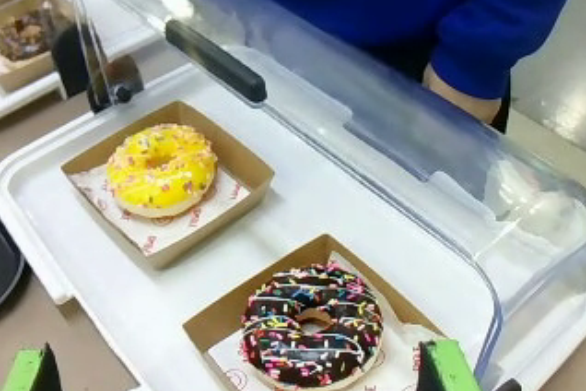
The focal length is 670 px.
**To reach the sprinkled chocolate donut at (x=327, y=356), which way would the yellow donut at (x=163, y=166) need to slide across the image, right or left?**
right

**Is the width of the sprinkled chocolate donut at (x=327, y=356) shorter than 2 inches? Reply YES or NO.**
NO

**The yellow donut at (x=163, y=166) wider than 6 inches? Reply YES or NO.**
NO

